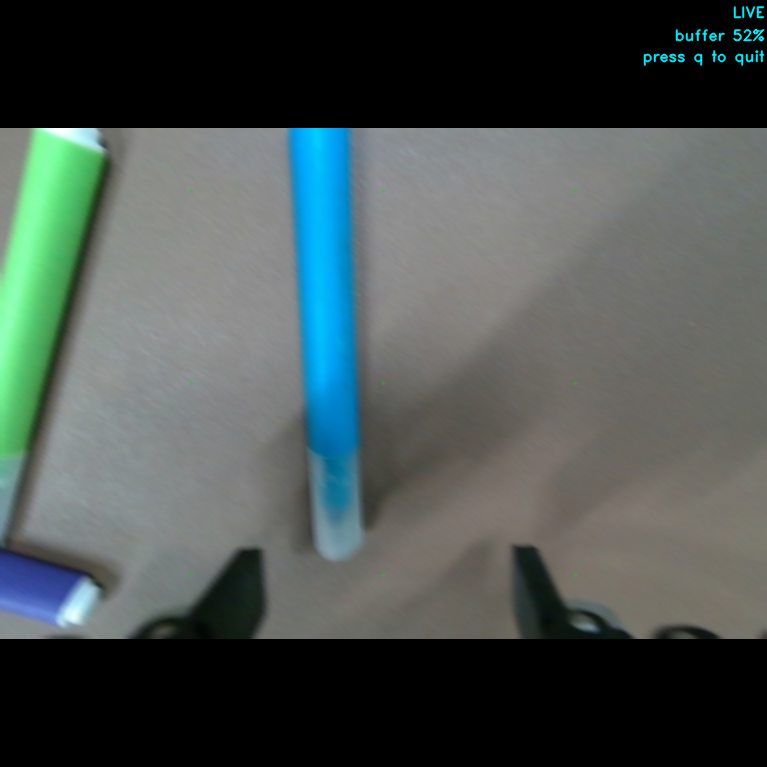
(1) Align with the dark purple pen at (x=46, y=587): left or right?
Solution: left
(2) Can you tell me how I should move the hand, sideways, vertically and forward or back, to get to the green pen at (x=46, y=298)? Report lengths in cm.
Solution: 9.1 left; 8.4 up; 1.8 back
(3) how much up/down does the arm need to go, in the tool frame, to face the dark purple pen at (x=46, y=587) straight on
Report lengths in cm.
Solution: 0.4 down
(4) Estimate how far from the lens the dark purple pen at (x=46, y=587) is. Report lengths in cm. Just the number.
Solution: 15.5
